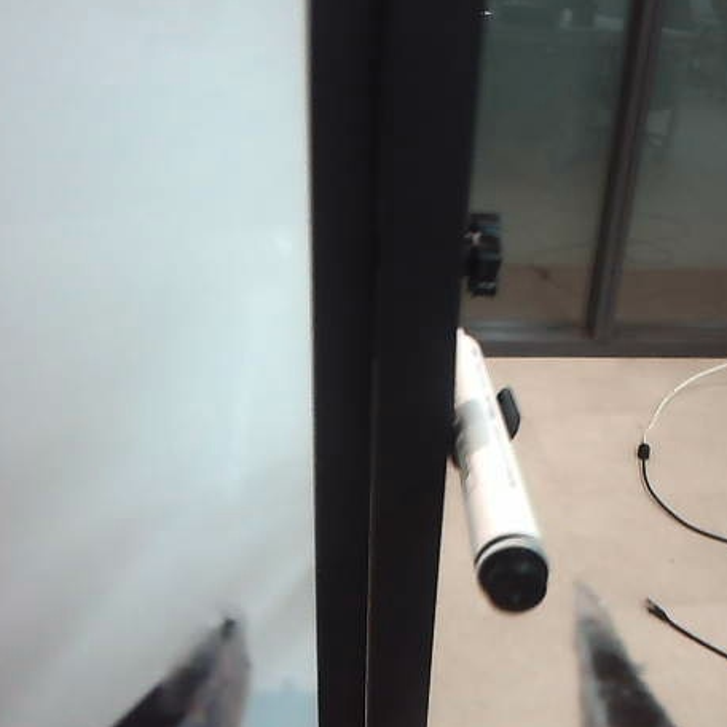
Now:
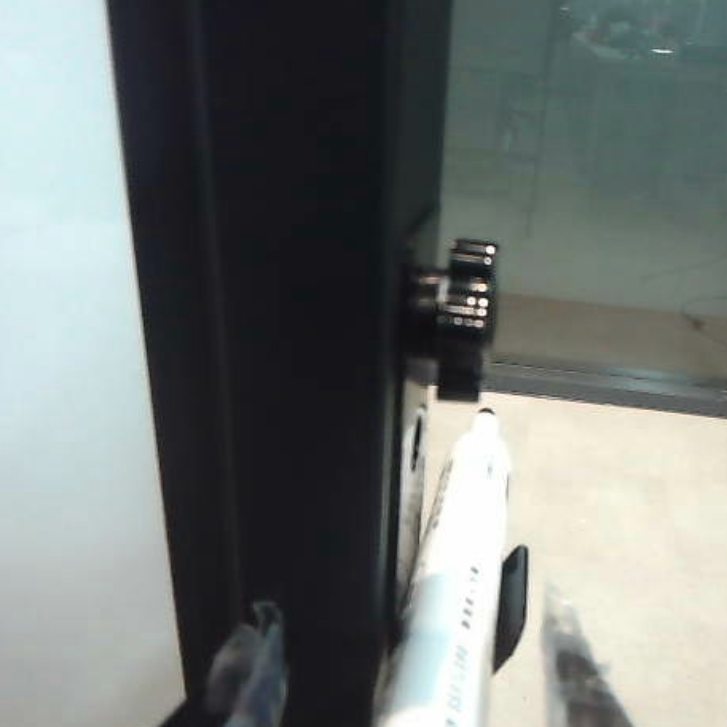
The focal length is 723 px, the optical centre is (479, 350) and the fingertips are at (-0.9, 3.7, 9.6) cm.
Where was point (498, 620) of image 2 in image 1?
[505, 420]
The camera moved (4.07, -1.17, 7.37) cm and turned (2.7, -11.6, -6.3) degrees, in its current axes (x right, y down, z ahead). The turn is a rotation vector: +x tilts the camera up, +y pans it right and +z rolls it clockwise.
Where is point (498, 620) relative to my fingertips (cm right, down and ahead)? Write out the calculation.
In image 1: (505, 420)
Lens distortion: small
Corrected for the turn = (505, 420) rotated by (-2.7, 11.6, 6.3) degrees = (645, 468)
Disparity in y = 468 - 620 = -152 px
Pixels from centre = 468 - 350 = 118 px
Depth = (focal length × move down - pixels from centre × move ahead) / disparity = (723 × (-1.17) - 118 × 7.37) / (-152) = (-845.91 - 869.66) / (-152) = -1715.57 / (-152) = 11.3 cm
Right of the camera = (x - centre x) × depth / focal length = (498 - 479) × 11.3 / 723 = 0.3 cm
Down from the camera = (y - centre y) × depth / focal length = (620 - 350) × 11.3 / 723 = 4.2 cm
From the fingertips = (right, down, depth) - fingertips = (0.3, 4.2, 11.3) - (-0.9, 3.7, 9.6) = (1.2, 0.5, 1.7) cm
Between the fingers? maybe
